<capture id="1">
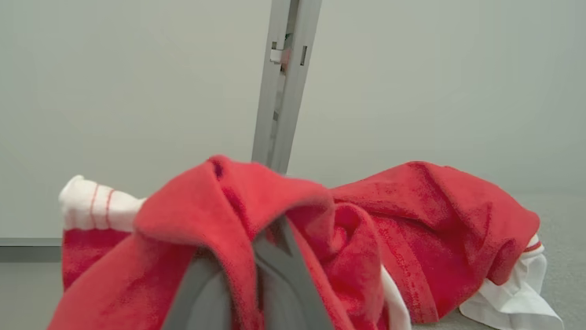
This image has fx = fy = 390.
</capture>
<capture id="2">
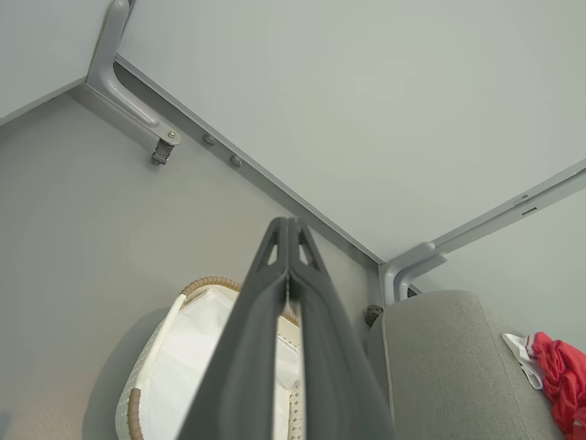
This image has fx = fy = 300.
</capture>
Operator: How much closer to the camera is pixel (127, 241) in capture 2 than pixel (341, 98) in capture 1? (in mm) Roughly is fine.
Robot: 238 mm
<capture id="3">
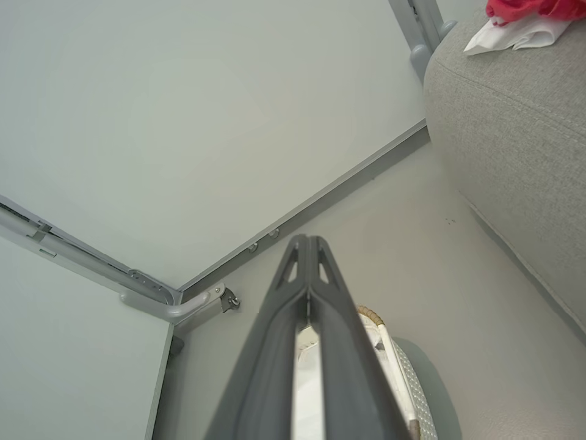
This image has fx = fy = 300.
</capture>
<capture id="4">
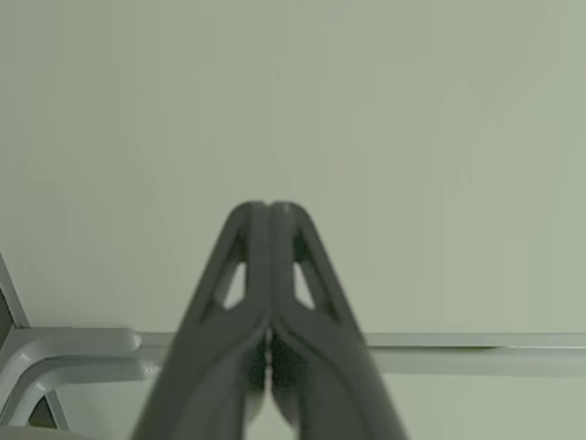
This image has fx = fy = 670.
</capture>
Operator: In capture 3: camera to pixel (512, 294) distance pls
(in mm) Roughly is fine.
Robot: Approx. 472 mm
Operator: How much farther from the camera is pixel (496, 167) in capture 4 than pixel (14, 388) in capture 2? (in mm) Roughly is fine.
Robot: 451 mm
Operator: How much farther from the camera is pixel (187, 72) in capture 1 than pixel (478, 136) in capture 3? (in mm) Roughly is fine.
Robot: 383 mm
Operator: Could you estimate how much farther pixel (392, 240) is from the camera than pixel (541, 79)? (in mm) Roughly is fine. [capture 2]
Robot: Approx. 326 mm
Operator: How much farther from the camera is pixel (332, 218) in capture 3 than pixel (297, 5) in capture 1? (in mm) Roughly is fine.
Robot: 180 mm
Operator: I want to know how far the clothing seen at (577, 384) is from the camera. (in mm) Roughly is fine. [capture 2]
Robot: Approx. 487 mm
